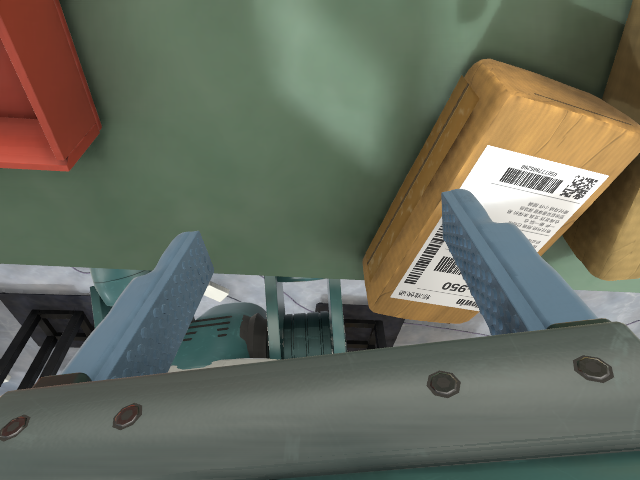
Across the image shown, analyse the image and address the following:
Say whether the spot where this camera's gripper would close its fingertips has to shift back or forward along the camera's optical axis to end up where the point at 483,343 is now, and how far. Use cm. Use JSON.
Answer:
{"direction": "back", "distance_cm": 9.1}

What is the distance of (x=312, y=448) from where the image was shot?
5.2cm

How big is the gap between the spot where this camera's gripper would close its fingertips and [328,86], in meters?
0.090

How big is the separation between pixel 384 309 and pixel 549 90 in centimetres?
15.0

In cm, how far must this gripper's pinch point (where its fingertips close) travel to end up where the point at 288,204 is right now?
10.4

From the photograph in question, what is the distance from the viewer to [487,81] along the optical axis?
0.558 ft

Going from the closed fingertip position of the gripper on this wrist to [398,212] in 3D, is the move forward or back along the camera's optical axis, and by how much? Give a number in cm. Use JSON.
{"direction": "forward", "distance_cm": 8.4}

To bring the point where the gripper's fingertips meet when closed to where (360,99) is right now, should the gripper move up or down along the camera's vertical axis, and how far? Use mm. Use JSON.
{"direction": "up", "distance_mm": 72}

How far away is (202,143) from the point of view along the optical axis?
0.723 ft

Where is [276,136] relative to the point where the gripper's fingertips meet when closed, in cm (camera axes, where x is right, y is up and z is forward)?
(-2.5, 5.6, 6.6)

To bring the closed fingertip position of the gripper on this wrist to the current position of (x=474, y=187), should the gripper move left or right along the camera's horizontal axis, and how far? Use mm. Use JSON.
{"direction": "right", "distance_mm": 74}

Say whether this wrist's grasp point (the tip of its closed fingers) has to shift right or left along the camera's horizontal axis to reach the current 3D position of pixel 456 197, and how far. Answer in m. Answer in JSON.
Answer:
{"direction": "right", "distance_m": 0.048}

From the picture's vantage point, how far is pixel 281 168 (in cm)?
23.3

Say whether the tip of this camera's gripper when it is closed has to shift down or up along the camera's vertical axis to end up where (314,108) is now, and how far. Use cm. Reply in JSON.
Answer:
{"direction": "up", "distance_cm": 6.8}

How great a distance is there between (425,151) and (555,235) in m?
0.083

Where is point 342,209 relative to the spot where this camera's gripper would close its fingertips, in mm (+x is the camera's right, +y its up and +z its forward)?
(15, 18, 104)

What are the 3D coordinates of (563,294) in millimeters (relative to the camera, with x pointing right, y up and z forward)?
(54, -12, 85)

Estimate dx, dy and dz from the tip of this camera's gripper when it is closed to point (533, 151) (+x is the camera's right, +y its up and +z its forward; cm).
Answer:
(9.5, 3.7, 1.8)

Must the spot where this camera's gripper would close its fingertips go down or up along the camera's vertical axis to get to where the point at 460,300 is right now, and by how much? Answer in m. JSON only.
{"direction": "down", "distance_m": 0.041}

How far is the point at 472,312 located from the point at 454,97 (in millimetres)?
139
